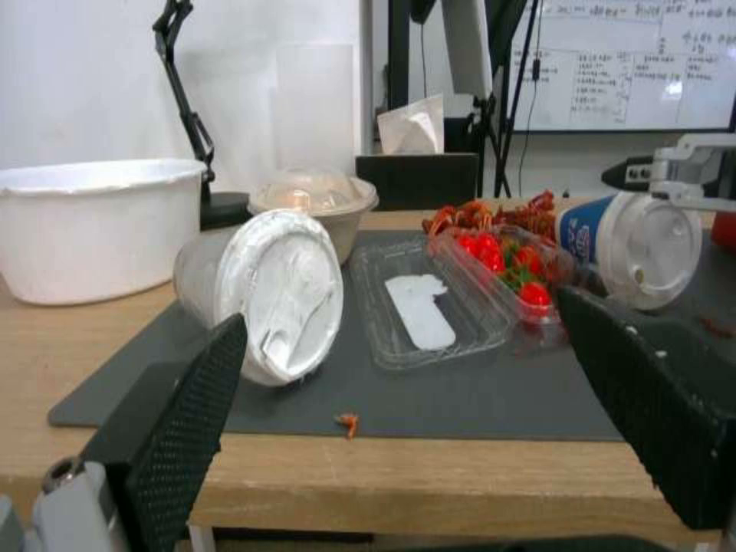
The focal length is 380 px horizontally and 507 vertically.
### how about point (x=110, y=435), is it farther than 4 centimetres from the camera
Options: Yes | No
Yes

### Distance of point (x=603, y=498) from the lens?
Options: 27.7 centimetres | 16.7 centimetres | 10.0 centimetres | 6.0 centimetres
16.7 centimetres

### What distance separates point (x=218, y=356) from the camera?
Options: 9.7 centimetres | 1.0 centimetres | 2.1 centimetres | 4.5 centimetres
9.7 centimetres

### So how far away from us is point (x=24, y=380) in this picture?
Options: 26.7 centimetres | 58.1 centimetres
26.7 centimetres

